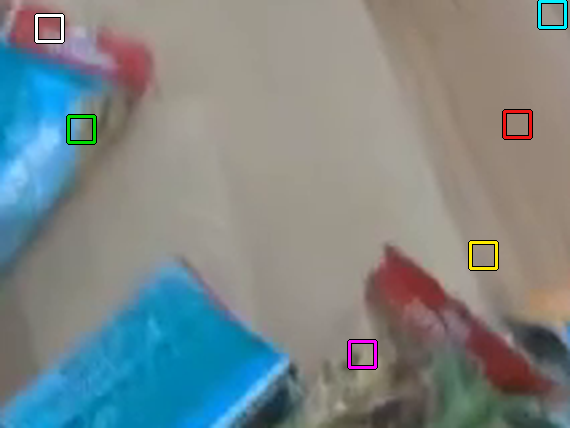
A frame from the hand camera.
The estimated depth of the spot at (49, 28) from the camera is nineteen centimetres.
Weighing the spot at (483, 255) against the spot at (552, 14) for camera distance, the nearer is the spot at (483, 255).
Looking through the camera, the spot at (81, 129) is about eighteen centimetres away.
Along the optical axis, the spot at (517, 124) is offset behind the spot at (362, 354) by five centimetres.
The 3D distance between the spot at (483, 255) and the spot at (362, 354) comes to five centimetres.
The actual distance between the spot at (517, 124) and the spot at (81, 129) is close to ten centimetres.
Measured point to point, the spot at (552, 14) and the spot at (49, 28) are twelve centimetres apart.
